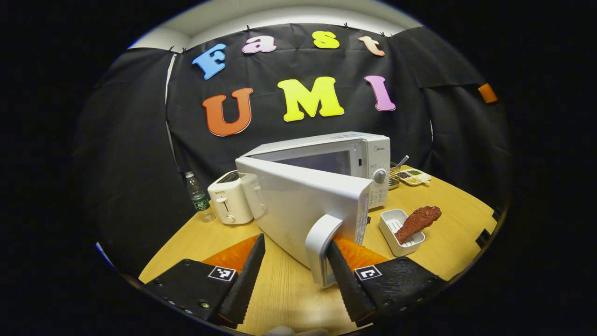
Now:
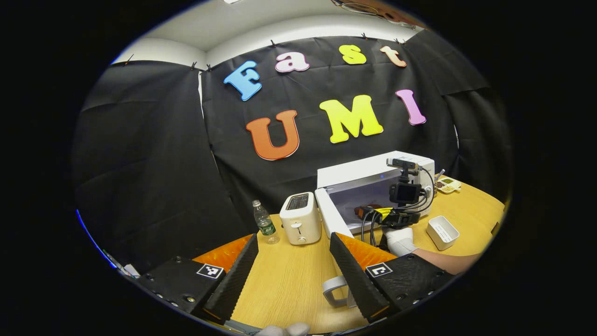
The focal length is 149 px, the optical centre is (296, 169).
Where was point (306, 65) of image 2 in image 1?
[273, 47]
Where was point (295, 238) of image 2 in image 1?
[224, 216]
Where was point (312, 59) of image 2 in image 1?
[281, 42]
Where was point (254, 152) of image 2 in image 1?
[207, 128]
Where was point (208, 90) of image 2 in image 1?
[176, 70]
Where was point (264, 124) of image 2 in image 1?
[219, 101]
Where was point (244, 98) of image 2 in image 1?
[206, 77]
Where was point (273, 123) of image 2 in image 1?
[228, 100]
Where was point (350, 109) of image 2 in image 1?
[309, 89]
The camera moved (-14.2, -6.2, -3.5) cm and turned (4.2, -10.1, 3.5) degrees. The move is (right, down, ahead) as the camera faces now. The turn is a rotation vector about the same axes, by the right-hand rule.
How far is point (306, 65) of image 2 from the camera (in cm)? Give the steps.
Match in image 1: (273, 47)
Lens distortion: too large to triangulate
Estimated depth ≈ 72.1 cm
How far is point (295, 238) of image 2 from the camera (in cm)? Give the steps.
Match in image 1: (224, 216)
Lens distortion: too large to triangulate
Estimated depth ≈ 47.8 cm
